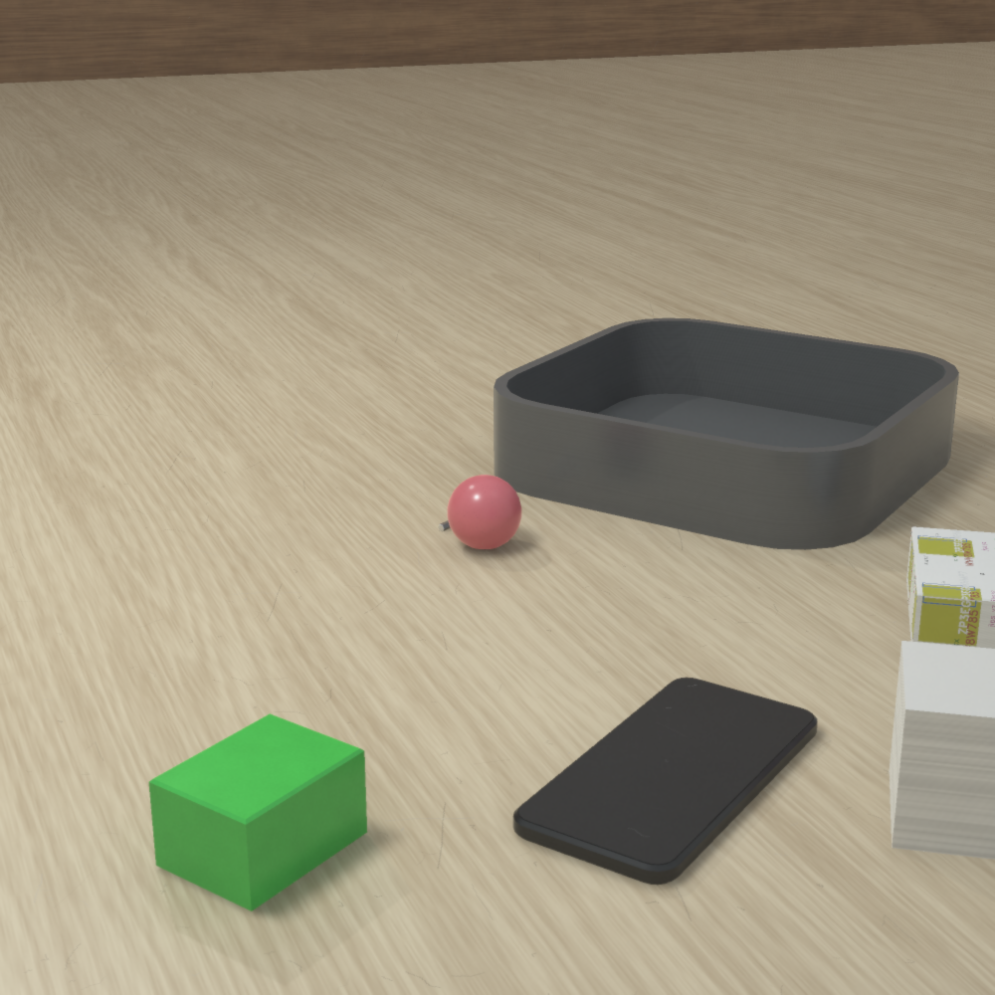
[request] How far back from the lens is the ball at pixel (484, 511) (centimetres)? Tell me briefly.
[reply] From where the picture was taken, the ball at pixel (484, 511) is about 83.3 centimeters away.
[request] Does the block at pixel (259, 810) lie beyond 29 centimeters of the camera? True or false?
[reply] true
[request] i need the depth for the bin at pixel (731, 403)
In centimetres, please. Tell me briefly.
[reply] In camera coordinates, the bin at pixel (731, 403) has a depth of 109.2 centimeters.
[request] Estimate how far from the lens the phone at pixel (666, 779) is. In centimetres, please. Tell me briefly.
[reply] Along the camera's viewing axis, the phone at pixel (666, 779) is 61.8 centimeters out.
